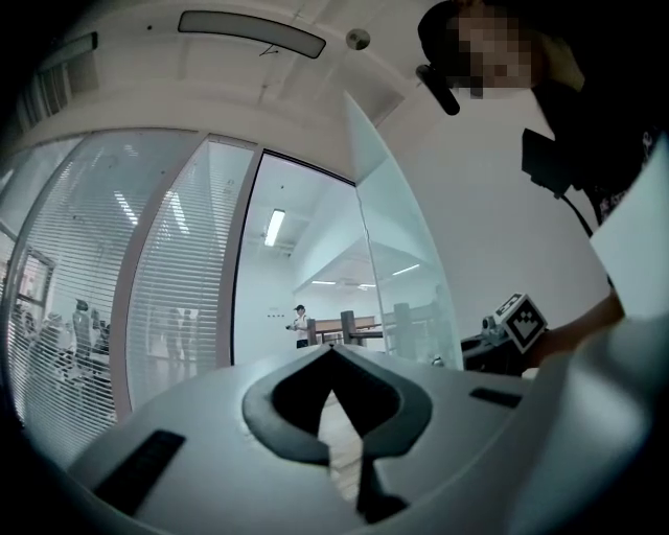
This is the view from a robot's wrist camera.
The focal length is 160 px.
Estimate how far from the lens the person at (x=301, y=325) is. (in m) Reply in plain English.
The person at (x=301, y=325) is at a depth of 3.30 m.

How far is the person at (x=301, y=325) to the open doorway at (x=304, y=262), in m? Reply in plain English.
The distance separating the person at (x=301, y=325) and the open doorway at (x=304, y=262) is roughly 1.42 m.

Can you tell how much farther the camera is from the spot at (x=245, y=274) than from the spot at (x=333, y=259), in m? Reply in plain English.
The depth gap between the spot at (x=333, y=259) and the farther spot at (x=245, y=274) is 1.14 m.

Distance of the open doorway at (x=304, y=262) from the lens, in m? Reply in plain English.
From the lens, the open doorway at (x=304, y=262) is about 3.63 m away.

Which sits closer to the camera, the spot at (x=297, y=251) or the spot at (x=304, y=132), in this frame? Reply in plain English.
Between the spot at (x=304, y=132) and the spot at (x=297, y=251), the nearer to the camera turns out to be the spot at (x=304, y=132).

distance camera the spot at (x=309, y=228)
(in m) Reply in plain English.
The estimated depth of the spot at (x=309, y=228) from the camera is 3.61 m.

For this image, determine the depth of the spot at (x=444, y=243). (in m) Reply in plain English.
The spot at (x=444, y=243) sits 0.77 m from the camera.

